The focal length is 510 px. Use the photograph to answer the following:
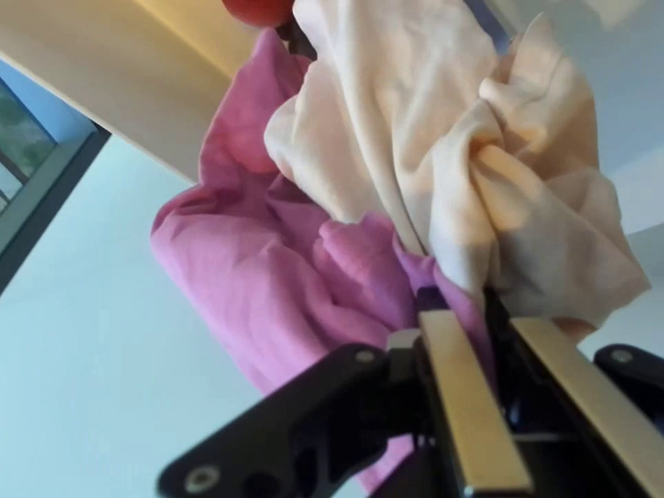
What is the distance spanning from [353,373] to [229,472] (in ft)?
0.12

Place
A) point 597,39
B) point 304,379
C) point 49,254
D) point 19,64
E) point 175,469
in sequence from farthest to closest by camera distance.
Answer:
point 49,254 > point 597,39 > point 19,64 > point 304,379 > point 175,469

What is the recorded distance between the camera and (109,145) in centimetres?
183.7

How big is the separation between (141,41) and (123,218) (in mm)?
1031

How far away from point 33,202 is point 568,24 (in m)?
1.68

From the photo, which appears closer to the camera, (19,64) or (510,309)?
(510,309)

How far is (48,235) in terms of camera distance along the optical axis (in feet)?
5.05

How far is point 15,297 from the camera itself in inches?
53.21

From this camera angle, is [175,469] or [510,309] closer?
[175,469]

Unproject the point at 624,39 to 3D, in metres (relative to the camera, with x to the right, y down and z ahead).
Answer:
(0.280, -0.201, 0.470)

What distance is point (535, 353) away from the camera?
4.77 inches

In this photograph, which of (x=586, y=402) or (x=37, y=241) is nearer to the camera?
(x=586, y=402)

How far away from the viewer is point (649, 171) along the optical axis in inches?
23.13

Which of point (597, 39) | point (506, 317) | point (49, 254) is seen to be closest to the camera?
point (506, 317)

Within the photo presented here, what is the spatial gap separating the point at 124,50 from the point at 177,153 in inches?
4.23

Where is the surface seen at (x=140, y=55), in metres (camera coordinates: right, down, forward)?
(-0.178, -0.180, 0.487)

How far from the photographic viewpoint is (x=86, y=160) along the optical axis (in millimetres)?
1850

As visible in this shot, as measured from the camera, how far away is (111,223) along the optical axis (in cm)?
144.8

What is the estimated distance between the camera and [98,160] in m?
1.79

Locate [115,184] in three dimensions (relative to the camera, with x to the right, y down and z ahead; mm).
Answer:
(-658, -198, 1603)

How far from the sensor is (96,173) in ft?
5.62

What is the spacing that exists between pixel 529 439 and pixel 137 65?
0.49 metres

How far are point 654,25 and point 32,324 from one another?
4.357ft
